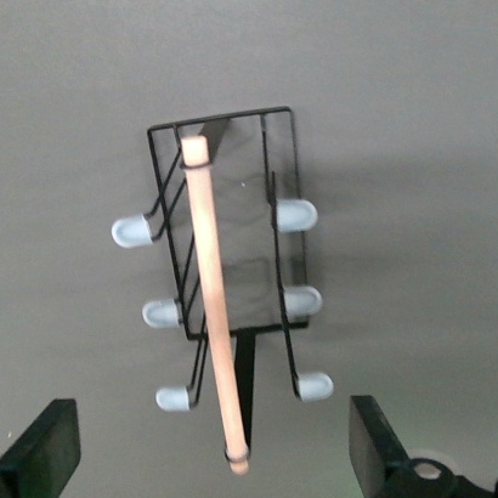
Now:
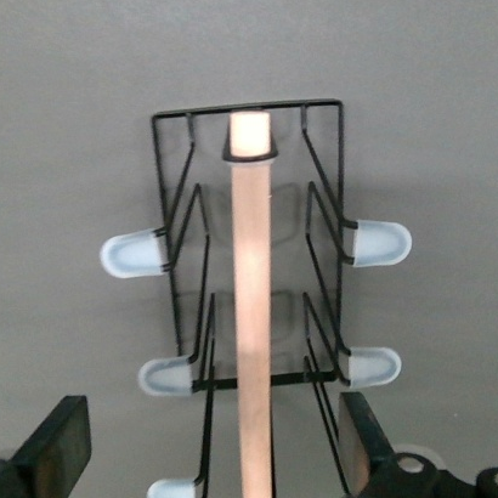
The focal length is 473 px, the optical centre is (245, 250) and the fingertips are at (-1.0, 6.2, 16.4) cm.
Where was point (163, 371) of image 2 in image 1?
[158, 309]
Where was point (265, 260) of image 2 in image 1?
[213, 239]
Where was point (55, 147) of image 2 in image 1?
[77, 157]
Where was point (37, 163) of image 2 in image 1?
[64, 169]
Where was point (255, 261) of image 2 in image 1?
[207, 241]
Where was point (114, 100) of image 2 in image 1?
[119, 119]
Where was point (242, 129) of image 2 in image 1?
[188, 147]
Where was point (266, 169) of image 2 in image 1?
[207, 172]
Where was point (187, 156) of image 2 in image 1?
[175, 157]
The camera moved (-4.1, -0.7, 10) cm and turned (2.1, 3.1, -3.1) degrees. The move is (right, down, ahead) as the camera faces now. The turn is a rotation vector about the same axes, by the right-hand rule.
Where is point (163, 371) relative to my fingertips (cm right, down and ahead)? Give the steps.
In image 1: (158, 309)
Lens distortion: small
Corrected for the turn = (158, 309) rotated by (-2.1, -3.1, 3.1) degrees = (127, 322)
Shift in y = 322 - 371 = -49 px
Pixels from centre = 322 - 250 = 72 px
Depth = (focal length × move down - pixels from centre × move ahead) / shift = (473 × (-0.7) - 72 × 10) / (-49) = (-331.1 - 720) / (-49) = -1051.1 / (-49) = 21.5 cm
Right of the camera = (x - centre x) × depth / focal length = (163 - 245) × 21.5 / 473 = -3.7 cm
Down from the camera = (y - centre y) × depth / focal length = (371 - 250) × 21.5 / 473 = 5.5 cm
Offset = (right, down, depth) - fingertips = (-3.7, 5.5, 21.5) - (-1.0, 6.2, 16.4) = (-2.7, -0.7, 5.1) cm
Between the fingers? no
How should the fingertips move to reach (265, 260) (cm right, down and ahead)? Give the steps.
In image 1: (213, 239)
Lens distortion: small
Corrected for the turn = (213, 239) rotated by (-2.1, -3.1, 3.1) degrees = (187, 254)
Shift in x = 187 - 265 = -78 px
Pixels from centre = 187 - 245 = -58 px
Depth = (focal length × move right - pixels from centre × move ahead) / shift = (473 × (-4.1) - (-58) × 10) / (-78) = (-1939.3 - (-580)) / (-78) = -1359.3 / (-78) = 17.4 cm
Right of the camera = (x - centre x) × depth / focal length = (265 - 245) × 17.4 / 473 = 0.7 cm
Down from the camera = (y - centre y) × depth / focal length = (260 - 250) × 17.4 / 473 = 0.4 cm
Offset = (right, down, depth) - fingertips = (0.7, 0.4, 17.4) - (-1.0, 6.2, 16.4) = (1.7, -5.8, 1.0) cm
Between the fingers? no
